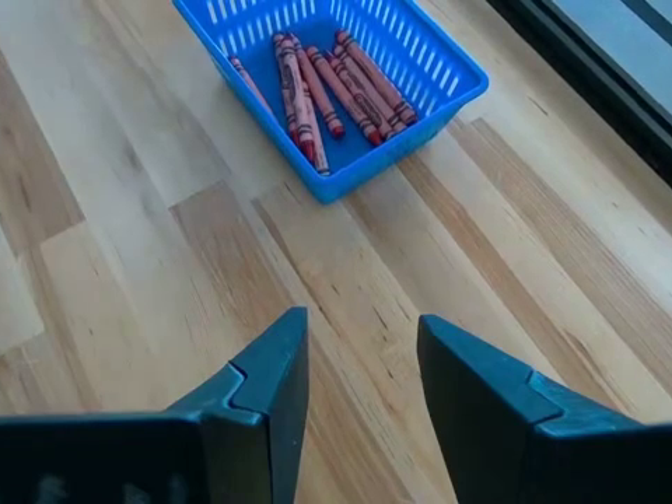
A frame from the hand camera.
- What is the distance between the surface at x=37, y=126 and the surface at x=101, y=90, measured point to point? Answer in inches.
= 1.8
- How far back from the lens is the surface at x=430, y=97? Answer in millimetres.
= 283
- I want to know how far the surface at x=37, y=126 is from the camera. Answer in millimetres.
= 288
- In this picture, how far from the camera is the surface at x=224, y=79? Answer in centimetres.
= 30.8
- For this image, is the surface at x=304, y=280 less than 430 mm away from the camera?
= Yes
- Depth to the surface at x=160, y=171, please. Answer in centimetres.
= 28.1
